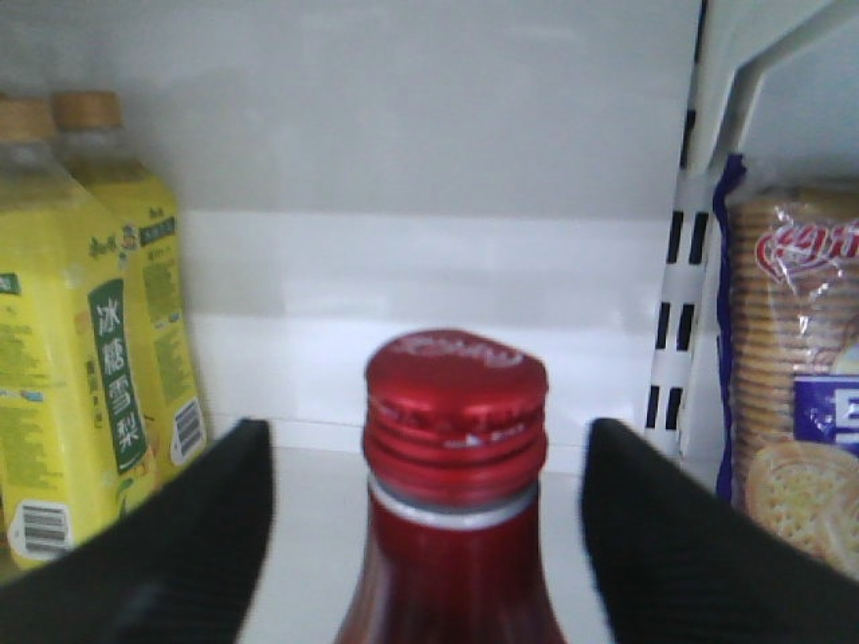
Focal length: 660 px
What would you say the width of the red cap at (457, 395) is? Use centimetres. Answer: Around 2.4 centimetres.
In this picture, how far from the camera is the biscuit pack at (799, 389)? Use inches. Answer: Around 10.3 inches.
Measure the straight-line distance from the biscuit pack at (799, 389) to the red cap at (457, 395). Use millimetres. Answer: Around 226 millimetres.
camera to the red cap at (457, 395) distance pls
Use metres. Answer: Around 0.086 metres.
